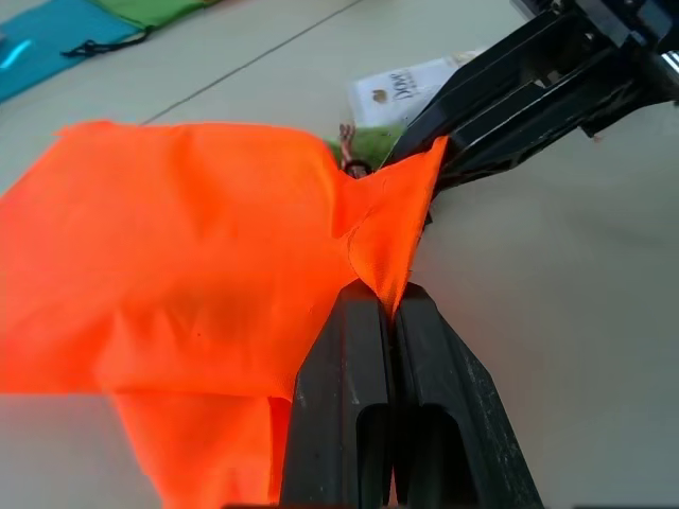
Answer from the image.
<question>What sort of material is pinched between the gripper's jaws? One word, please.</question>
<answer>Fabric</answer>
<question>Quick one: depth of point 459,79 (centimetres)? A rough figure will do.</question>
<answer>Roughly 13 cm</answer>
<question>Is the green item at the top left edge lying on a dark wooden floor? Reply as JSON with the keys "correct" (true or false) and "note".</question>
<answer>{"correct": false, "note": "The surface under it is pale and smooth, not dark wood."}</answer>
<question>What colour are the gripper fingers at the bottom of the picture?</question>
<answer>The gripper fingers are black.</answer>
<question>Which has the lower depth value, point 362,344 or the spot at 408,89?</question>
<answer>Point 362,344</answer>
